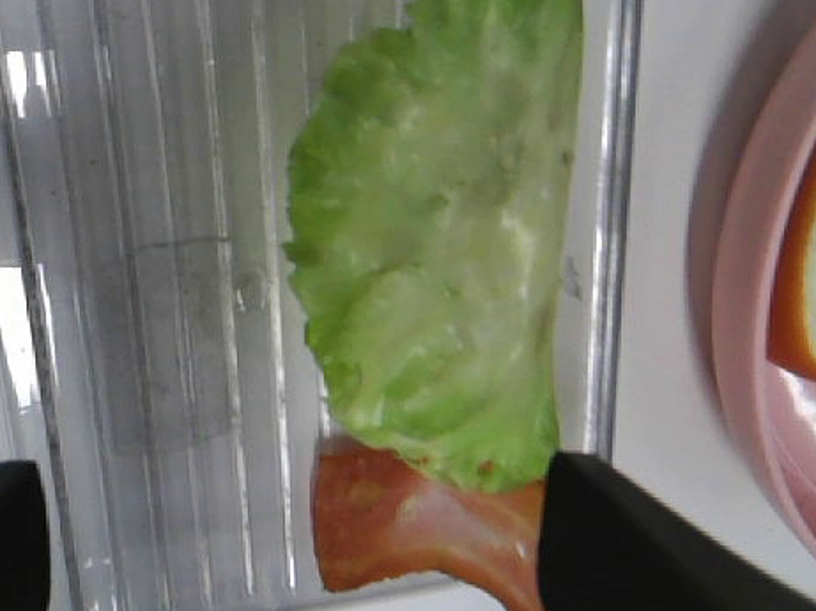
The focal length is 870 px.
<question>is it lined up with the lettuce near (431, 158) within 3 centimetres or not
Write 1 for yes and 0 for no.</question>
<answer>0</answer>
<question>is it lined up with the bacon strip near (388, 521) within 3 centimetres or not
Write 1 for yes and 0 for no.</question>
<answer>0</answer>
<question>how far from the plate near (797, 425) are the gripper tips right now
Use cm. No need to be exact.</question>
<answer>19 centimetres.</answer>
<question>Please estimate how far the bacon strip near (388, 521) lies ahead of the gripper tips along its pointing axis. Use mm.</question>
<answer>87 millimetres in the pointing direction.</answer>
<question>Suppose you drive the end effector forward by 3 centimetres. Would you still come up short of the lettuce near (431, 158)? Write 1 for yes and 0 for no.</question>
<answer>1</answer>
